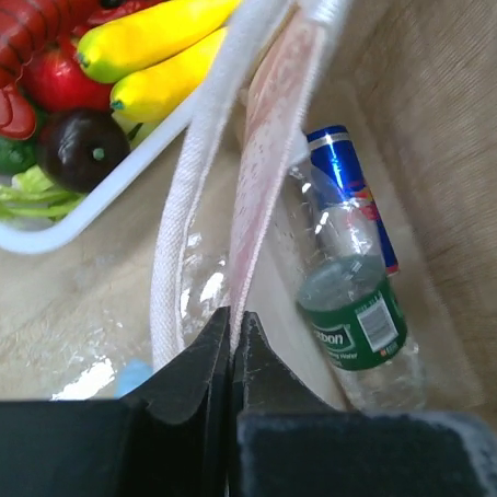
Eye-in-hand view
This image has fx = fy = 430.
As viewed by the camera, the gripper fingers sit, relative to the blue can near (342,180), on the left.
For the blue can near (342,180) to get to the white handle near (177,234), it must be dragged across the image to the left.
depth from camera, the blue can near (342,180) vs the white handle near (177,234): farther
